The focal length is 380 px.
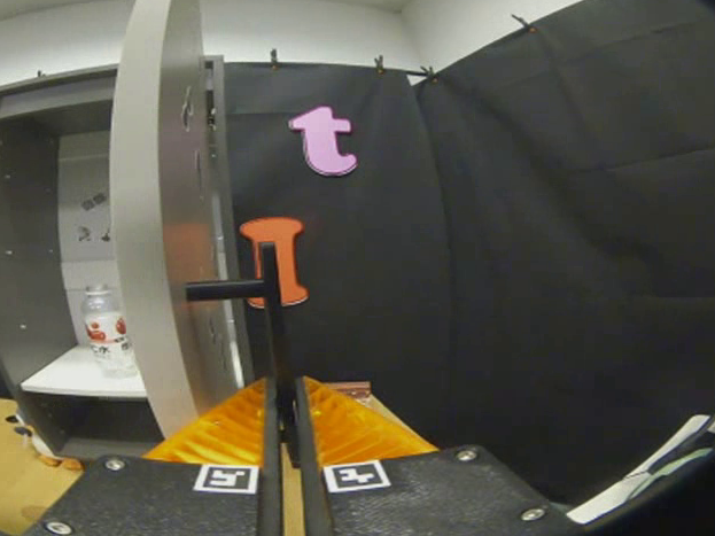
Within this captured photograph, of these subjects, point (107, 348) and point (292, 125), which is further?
point (292, 125)

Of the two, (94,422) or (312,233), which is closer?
(94,422)

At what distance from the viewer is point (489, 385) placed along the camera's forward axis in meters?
1.095

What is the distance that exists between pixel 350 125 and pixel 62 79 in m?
0.926

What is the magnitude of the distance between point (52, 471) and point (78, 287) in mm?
533

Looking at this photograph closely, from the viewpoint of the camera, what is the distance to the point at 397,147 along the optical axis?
1201mm

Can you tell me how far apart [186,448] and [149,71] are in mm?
121

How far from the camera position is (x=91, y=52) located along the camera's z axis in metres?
1.135

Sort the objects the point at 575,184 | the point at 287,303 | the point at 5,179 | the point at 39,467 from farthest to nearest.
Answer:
the point at 287,303
the point at 575,184
the point at 39,467
the point at 5,179

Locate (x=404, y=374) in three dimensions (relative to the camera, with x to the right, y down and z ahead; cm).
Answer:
(17.0, 40.1, 117.3)

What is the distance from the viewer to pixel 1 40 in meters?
0.829

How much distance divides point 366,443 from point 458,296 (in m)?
1.163

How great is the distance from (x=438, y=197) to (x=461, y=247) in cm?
20.8

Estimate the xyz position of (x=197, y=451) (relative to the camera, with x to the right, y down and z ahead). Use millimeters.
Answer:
(-38, 56, 78)

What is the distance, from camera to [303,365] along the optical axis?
1.081 m

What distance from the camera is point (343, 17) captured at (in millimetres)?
1942

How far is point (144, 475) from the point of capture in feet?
0.192

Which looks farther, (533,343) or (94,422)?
(533,343)

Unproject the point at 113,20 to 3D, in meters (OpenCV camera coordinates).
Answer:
(-1.196, -1.497, 1.163)

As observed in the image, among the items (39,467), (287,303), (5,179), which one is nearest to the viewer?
(5,179)

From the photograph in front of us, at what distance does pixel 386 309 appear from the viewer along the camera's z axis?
1157 mm

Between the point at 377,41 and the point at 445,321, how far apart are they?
6.939 feet

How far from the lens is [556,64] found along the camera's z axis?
828 mm
